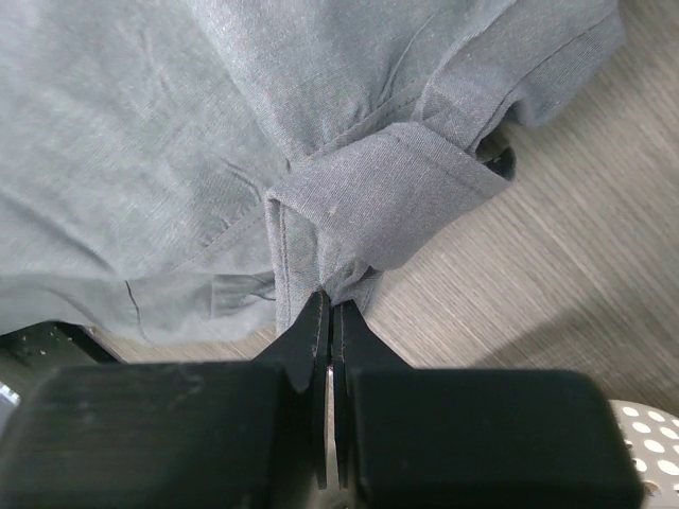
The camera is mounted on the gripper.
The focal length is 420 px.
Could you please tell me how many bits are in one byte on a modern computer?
Eight bits
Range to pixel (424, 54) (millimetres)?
Looks like 164mm.
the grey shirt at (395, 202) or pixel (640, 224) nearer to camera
I'd say the grey shirt at (395, 202).
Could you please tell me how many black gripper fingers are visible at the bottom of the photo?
There are two black gripper fingers.
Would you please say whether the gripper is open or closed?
The gripper is closed, or very nearly so, with its tips together.
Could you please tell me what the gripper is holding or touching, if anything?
It is pinching the edge of a piece of grey fabric.
